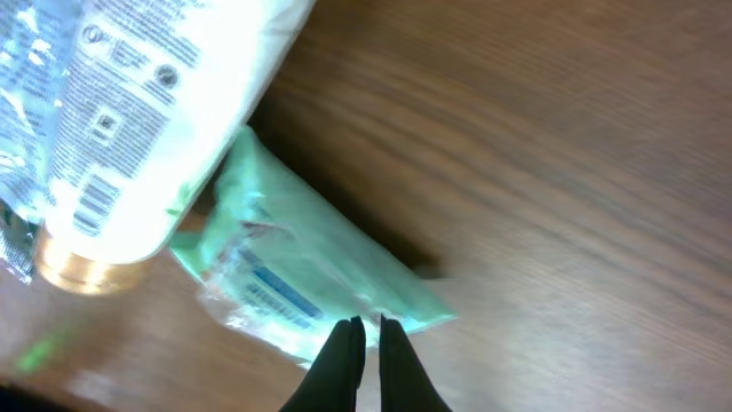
From the camera's viewpoint, the closer of the spot at column 299, row 374 and the spot at column 676, row 108 is the spot at column 676, row 108.
Seen from the camera, the spot at column 90, row 316 lies at a depth of 9 inches.
The depth of the spot at column 626, row 80 is 5 inches.
A string stretched from the spot at column 722, row 119 to the spot at column 299, row 374 would measure 9 inches.
The 3D distance between the spot at column 626, row 80 and the spot at column 90, row 316 comes to 12 inches.
The distance between the lens and the spot at column 722, row 119 is 5 inches.
